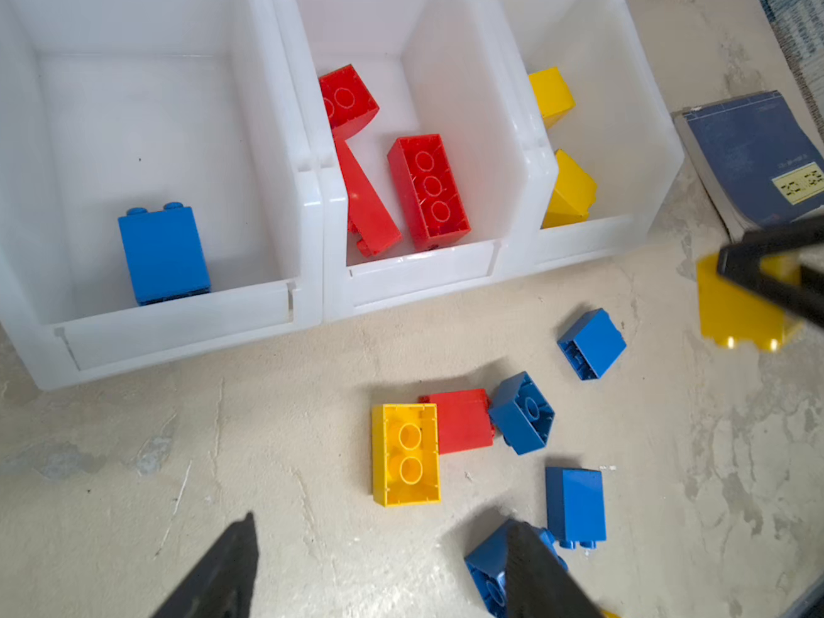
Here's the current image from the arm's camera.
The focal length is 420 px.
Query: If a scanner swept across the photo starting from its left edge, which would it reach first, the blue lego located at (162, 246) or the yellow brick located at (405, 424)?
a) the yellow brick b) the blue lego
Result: b) the blue lego
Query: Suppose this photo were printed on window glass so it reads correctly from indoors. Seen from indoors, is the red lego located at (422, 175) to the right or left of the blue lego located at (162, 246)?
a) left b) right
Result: b) right
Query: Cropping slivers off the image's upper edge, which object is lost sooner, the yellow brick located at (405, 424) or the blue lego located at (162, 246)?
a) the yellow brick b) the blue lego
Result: b) the blue lego
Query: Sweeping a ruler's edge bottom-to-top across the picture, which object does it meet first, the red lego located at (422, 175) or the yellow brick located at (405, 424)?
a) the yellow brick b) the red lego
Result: a) the yellow brick
